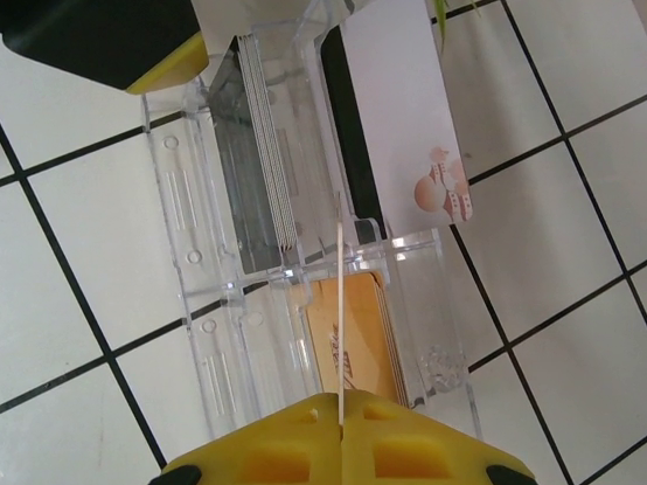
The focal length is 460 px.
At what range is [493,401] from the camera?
270mm

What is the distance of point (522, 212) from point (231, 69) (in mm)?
194

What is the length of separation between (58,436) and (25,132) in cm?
15.0

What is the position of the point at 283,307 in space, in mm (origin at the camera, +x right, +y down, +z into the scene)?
(-21, 35, 247)

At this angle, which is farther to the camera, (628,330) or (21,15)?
(628,330)

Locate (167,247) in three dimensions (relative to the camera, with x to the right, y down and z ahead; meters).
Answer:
(-0.081, 0.002, 0.240)

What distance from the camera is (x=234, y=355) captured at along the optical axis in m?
0.240

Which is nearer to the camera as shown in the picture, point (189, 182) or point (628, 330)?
point (189, 182)

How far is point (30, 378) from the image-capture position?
0.726 ft

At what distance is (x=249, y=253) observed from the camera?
21.0 centimetres

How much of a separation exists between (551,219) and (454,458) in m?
0.262

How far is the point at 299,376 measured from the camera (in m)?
0.245

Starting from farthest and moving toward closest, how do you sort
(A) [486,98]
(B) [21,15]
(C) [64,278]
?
1. (A) [486,98]
2. (C) [64,278]
3. (B) [21,15]

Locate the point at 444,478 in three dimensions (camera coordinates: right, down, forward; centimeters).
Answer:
(1.7, 3.3, 6.3)

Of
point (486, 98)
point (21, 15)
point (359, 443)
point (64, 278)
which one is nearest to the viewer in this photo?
point (359, 443)

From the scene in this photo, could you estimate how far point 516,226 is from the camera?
0.283m

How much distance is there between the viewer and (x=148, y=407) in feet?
0.758

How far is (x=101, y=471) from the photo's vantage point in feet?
0.735

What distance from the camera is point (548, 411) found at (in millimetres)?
277

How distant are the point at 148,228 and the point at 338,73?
128 mm

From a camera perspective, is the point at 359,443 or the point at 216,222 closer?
the point at 359,443

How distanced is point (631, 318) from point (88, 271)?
327 mm

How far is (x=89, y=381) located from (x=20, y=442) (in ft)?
0.131
